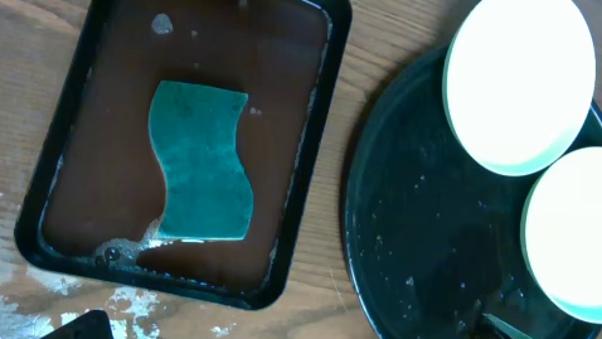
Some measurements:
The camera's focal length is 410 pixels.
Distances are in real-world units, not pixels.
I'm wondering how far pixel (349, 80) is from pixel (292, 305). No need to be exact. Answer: about 21 cm
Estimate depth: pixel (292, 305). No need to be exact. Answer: about 35 cm
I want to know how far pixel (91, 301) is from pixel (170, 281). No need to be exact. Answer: about 6 cm
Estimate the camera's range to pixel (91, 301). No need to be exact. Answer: about 30 cm
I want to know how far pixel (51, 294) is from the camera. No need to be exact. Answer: about 29 cm
